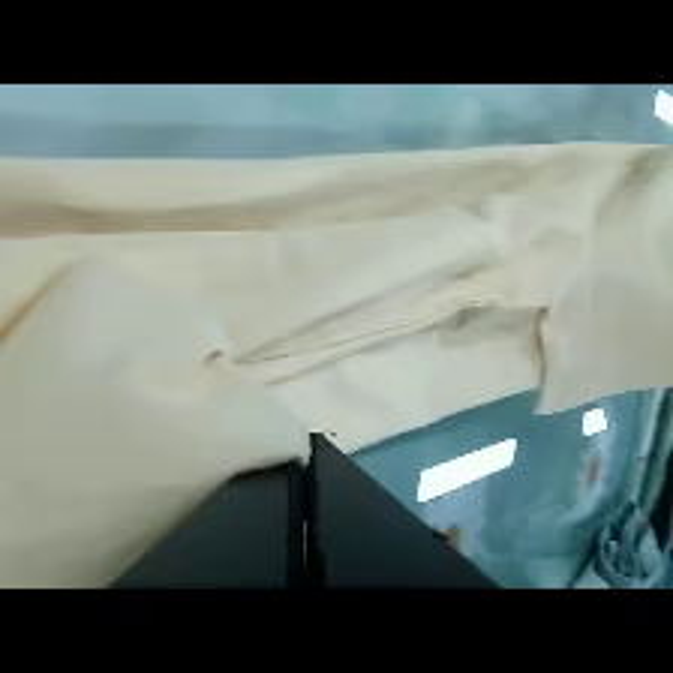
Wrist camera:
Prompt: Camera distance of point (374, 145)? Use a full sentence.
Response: Relative to the camera, point (374, 145) sits at a depth of 33.2 cm.

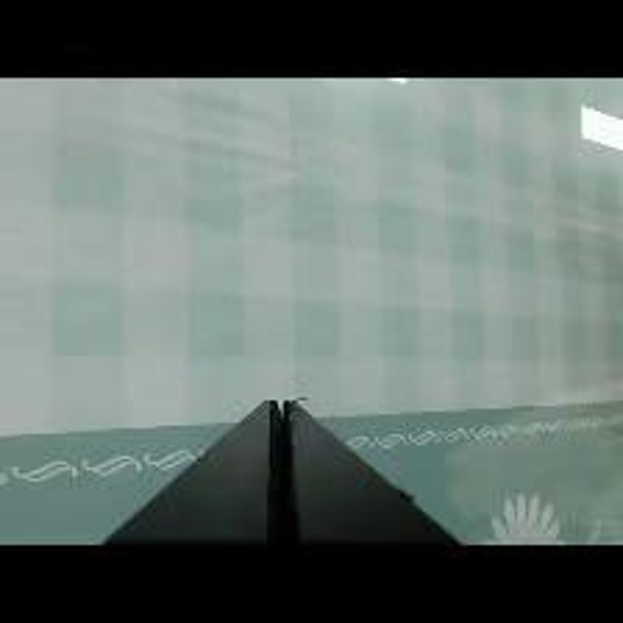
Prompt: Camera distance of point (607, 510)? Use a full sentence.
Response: Relative to the camera, point (607, 510) sits at a depth of 63.0 cm.

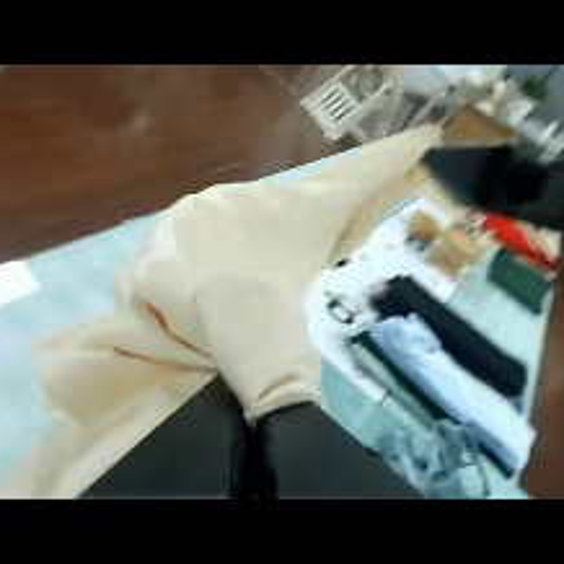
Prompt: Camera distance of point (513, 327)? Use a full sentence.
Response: Relative to the camera, point (513, 327) sits at a depth of 154.5 cm.

